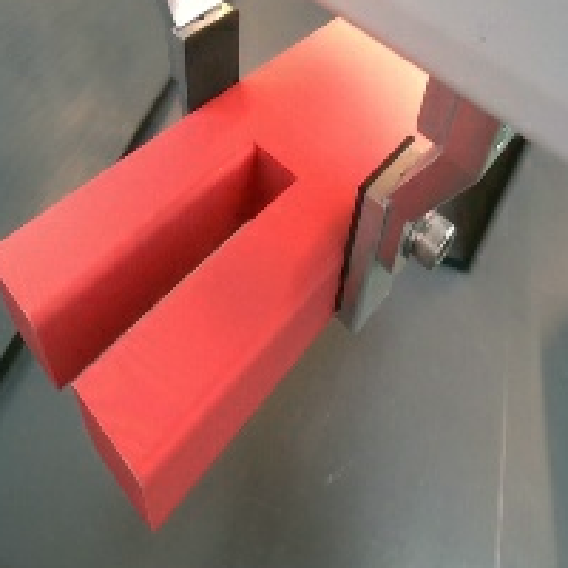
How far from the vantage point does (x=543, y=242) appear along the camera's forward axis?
285mm

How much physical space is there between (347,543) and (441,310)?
114 mm

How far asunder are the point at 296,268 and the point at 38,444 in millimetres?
164

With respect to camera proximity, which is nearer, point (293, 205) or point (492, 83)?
point (492, 83)

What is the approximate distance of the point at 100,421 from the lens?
9.4cm

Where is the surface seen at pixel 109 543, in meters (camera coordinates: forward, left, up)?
(0.191, 0.078, -0.088)

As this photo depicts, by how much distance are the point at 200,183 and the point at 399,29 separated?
7.9cm

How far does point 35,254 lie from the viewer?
11.4 centimetres

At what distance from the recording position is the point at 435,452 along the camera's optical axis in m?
0.219

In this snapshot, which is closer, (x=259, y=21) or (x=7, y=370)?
(x=7, y=370)

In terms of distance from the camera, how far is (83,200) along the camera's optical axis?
125 millimetres

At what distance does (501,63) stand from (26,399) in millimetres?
236

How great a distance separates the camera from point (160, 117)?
12.74 inches

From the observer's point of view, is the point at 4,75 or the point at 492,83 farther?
the point at 4,75

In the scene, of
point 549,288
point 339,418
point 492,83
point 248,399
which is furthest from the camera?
point 549,288

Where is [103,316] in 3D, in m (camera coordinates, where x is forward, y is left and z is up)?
(0.122, 0.051, -0.007)

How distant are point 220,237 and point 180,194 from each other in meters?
0.023

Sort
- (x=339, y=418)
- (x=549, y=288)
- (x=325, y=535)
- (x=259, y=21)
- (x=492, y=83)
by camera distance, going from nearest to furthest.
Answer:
(x=492, y=83)
(x=325, y=535)
(x=339, y=418)
(x=549, y=288)
(x=259, y=21)

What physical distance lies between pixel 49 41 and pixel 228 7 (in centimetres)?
17.5

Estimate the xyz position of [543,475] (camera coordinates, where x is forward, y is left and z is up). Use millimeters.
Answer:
(217, -123, -69)

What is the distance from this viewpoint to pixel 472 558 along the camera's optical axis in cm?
19.8

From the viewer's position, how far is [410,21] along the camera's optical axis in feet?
0.223

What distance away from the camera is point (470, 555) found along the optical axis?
0.652 ft
